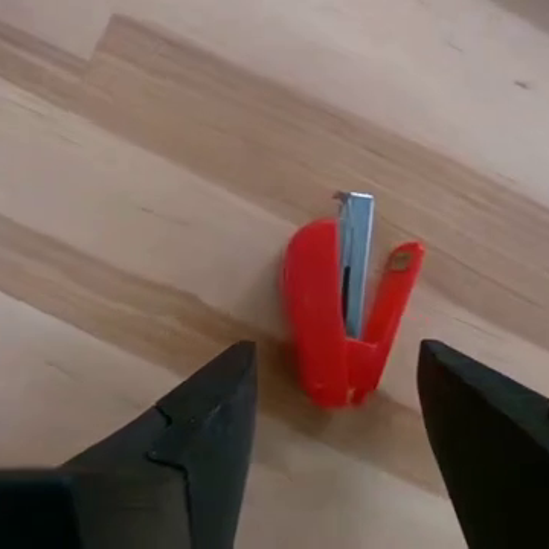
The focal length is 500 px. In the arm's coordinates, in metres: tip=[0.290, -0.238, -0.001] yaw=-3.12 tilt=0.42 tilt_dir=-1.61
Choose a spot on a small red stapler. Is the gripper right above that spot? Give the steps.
Small red stapler: pixel (345, 317)
Where the gripper would land: (343, 359)
Offset right in the picture ~ -0.001 m
Offset up in the picture ~ 0.010 m
Picture right, in the arm's axes = (cos(yaw), sin(yaw)) = (cos(-3.12), sin(-3.12)) = (-1.000, -0.022)
Picture up, in the arm's axes = (-sin(yaw), cos(yaw)) = (0.022, -1.000)
Move = offset right * picture right + offset up * picture up = -0.001 * (-1.000, -0.022) + 0.010 * (0.022, -1.000) = (0.001, -0.010) m
Target = tip + move = (0.290, -0.238) + (0.001, -0.010) = (0.291, -0.248) m
Length of the move = sqrt(0.001**2 + (-0.010)**2) = 0.010 m
Lined up (within 0.02 m)? 0.010 < 0.02, so yes
